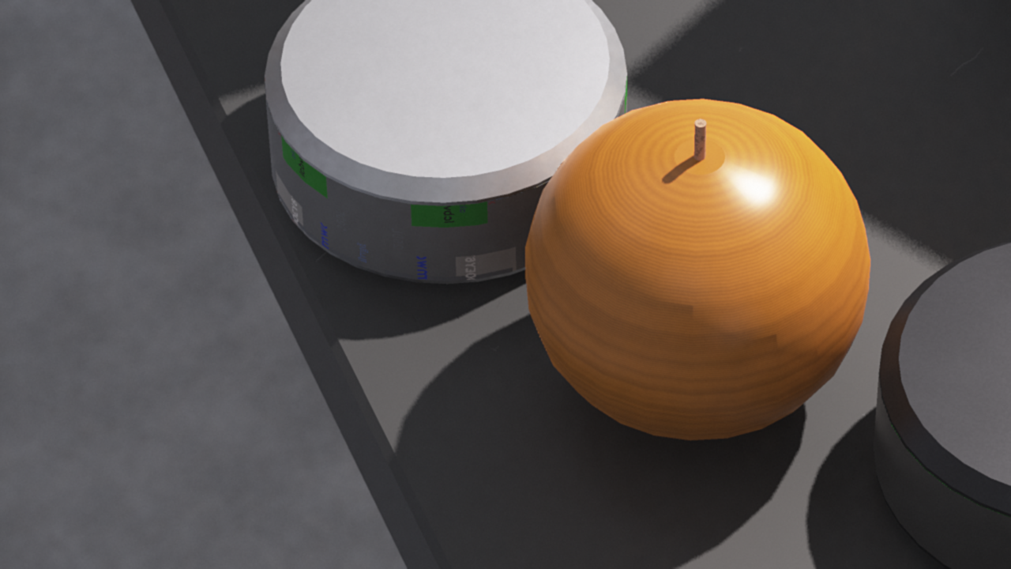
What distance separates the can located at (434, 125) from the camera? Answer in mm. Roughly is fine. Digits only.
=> 962
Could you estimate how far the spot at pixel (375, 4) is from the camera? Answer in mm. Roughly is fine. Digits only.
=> 990
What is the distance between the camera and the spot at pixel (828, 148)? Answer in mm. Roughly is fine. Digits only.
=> 1004
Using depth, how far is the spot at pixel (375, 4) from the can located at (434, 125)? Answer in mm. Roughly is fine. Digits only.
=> 43
